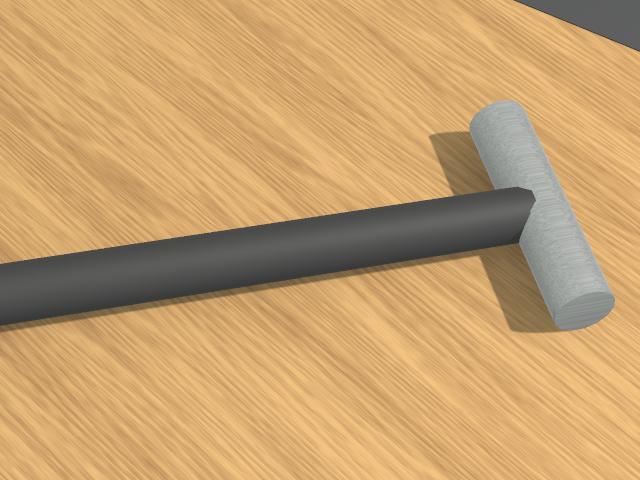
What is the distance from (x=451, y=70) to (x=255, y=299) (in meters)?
0.17

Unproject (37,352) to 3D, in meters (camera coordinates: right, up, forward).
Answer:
(-0.113, -0.045, 0.612)

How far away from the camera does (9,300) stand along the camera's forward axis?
0.60m

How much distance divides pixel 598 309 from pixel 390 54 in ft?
0.58

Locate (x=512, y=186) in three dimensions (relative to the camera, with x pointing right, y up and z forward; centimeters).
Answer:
(8.4, 2.3, 66.6)

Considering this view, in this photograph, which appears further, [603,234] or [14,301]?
[603,234]

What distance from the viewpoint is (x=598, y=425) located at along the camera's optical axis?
0.62m

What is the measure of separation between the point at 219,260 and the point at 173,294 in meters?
0.02

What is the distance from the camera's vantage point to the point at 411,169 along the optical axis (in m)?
0.69

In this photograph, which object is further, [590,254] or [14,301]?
[590,254]

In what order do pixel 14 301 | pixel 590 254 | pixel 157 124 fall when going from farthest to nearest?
pixel 157 124, pixel 590 254, pixel 14 301

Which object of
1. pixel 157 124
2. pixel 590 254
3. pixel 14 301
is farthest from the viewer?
pixel 157 124

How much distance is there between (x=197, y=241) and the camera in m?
0.62

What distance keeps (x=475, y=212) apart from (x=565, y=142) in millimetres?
89

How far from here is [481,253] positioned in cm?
66.8

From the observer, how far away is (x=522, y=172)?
666 millimetres

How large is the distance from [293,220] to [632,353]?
0.502ft

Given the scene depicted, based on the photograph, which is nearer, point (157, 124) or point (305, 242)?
point (305, 242)

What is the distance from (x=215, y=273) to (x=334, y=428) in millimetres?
80

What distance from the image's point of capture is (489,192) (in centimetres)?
65.8

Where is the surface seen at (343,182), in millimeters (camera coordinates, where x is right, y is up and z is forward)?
(11, 26, 685)

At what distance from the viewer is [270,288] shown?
25.35 inches

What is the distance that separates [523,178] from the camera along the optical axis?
26.14 inches
